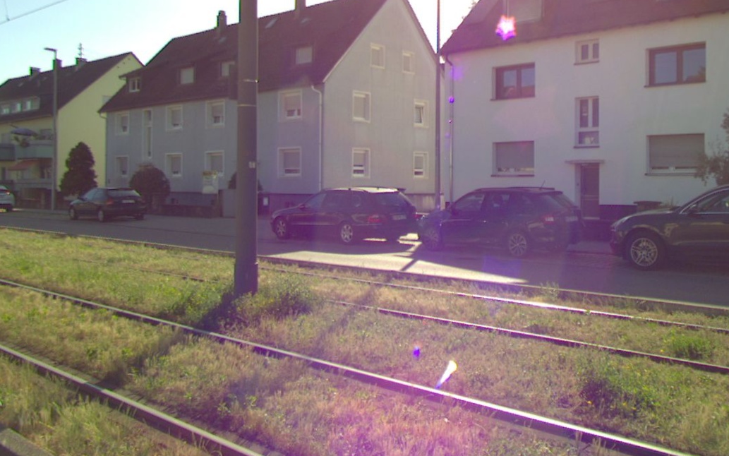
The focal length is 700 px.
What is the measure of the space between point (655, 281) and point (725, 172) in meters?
6.93

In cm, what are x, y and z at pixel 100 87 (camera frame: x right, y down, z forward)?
(-2071, -1084, 5727)

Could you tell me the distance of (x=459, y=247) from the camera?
54.6 feet

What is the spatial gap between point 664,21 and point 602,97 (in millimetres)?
3129

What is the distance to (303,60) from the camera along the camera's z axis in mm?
35915

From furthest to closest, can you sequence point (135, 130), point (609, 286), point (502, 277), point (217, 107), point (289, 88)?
point (135, 130)
point (217, 107)
point (289, 88)
point (502, 277)
point (609, 286)

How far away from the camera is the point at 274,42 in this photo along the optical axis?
134ft

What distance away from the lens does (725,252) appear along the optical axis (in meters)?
11.6

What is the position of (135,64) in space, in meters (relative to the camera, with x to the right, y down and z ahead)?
(-18.68, -13.10, 59.15)

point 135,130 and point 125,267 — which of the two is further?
point 135,130

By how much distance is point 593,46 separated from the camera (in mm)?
23756

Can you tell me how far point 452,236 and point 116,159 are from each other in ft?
123

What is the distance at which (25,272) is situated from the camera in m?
12.2

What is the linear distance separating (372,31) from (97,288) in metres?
27.7

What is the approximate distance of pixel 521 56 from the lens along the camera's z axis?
25.4 m

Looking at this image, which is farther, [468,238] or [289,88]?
[289,88]

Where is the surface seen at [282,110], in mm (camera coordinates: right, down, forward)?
(-4136, -5824, 36136)

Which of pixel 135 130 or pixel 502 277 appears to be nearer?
pixel 502 277

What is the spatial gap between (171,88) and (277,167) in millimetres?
12670

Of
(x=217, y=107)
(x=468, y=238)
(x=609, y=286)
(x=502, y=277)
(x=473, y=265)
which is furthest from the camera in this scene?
(x=217, y=107)

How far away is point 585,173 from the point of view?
2418cm

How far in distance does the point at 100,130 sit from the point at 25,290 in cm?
5114

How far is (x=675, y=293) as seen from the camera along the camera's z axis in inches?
383
